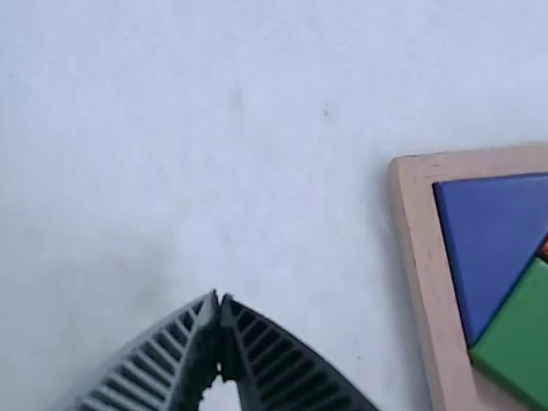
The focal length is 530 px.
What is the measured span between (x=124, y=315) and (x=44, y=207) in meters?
0.039

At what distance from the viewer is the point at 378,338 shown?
0.151m

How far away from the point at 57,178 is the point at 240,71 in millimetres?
63

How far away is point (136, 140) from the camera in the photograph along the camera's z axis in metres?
0.155

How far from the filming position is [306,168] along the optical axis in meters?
0.158

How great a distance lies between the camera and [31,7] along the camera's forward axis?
0.158m

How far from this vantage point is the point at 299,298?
15.1cm

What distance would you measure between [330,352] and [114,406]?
0.072 metres

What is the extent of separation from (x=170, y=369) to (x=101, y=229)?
0.198 feet

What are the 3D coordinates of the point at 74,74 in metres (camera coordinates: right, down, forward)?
(-0.060, -0.039, 0.156)

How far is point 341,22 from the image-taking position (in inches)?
6.54

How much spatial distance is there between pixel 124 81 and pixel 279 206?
0.060 meters

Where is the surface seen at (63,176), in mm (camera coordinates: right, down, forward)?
(-62, -9, 151)

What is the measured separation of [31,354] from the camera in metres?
0.143

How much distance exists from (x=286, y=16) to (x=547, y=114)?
0.084m

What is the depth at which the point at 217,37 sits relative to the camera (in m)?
0.162

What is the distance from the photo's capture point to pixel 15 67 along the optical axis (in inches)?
6.09

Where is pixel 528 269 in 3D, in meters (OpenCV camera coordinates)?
(0.071, 0.018, 0.152)
